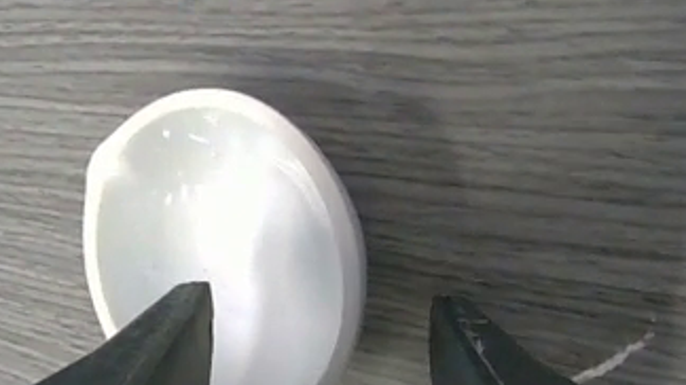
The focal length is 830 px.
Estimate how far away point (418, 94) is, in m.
0.149
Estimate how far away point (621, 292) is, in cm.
13.5
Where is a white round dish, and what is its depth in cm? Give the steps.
Position in the image: (210, 191)
Endpoints: (110, 137), (341, 373)
Span in the image = sqrt((341 - 110)**2 + (373 - 137)**2) = 330 px
Actual span ~ 6.2 cm
Distance from the camera = focal length * actual span / span in the image = 830 * 6.2 / 330 = 15.6 cm
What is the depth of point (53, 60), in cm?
19.6
